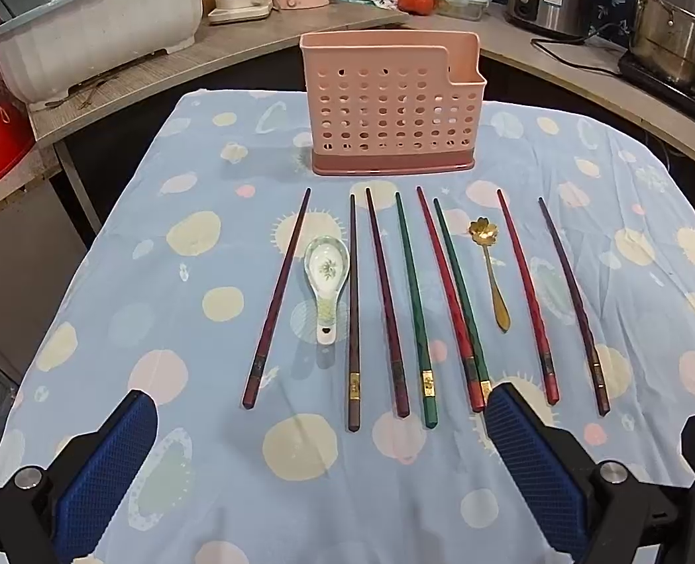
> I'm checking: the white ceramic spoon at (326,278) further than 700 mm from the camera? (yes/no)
no
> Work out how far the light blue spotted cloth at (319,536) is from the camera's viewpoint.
The depth of the light blue spotted cloth at (319,536) is 20.0 cm.
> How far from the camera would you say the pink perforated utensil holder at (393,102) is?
Relative to the camera, the pink perforated utensil holder at (393,102) sits at a depth of 37.2 cm.
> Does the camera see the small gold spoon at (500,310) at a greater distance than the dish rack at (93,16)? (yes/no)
no
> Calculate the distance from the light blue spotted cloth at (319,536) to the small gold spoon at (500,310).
The actual distance between the light blue spotted cloth at (319,536) and the small gold spoon at (500,310) is close to 21.3 cm.
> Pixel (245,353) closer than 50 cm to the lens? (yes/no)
yes
